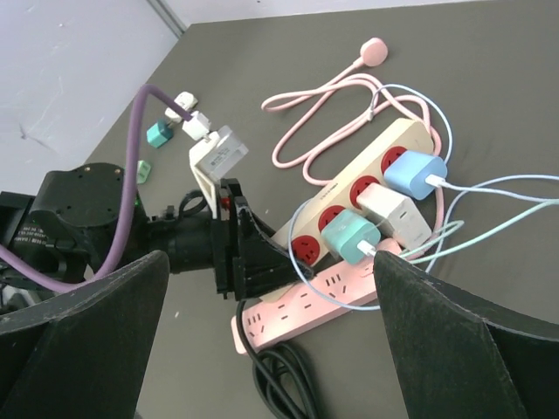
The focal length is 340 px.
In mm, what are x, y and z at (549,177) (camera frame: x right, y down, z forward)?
(259, -33, 324)

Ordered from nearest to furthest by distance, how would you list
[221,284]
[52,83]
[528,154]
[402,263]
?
[402,263] → [221,284] → [528,154] → [52,83]

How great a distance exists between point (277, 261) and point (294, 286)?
4.8 centimetres

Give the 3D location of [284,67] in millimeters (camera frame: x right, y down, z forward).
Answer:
(9, -263, 618)

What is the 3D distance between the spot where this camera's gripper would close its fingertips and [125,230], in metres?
0.13

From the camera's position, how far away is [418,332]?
102mm

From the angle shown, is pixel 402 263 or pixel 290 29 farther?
pixel 290 29

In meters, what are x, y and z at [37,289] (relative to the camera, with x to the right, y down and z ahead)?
(-0.210, 0.067, 0.295)

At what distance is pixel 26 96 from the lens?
2.520 ft

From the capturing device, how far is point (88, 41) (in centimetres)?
81.9

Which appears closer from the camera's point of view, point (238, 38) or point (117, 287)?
point (117, 287)

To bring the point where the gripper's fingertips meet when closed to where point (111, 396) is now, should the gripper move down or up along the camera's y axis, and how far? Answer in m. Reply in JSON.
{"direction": "down", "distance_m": 0.033}

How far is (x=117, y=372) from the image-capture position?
0.10 m

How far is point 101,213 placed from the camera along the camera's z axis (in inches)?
9.31

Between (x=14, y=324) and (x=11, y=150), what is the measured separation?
916 millimetres

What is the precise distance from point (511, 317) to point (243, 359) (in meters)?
0.35

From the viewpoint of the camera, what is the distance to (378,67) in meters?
0.51

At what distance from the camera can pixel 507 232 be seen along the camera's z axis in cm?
32.1

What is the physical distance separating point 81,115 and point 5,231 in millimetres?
696

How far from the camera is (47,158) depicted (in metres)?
0.83

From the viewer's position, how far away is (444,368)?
0.287 feet

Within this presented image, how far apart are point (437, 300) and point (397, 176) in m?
0.26

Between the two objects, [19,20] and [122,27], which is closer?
[19,20]

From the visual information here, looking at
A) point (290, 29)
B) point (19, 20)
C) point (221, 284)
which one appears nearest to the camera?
point (221, 284)

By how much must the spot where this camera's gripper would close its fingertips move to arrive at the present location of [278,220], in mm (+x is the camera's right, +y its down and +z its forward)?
(2, -9, 311)

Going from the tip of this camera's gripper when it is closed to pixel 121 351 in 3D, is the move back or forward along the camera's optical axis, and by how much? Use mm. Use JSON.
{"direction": "back", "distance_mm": 45}

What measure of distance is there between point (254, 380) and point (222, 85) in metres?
0.55
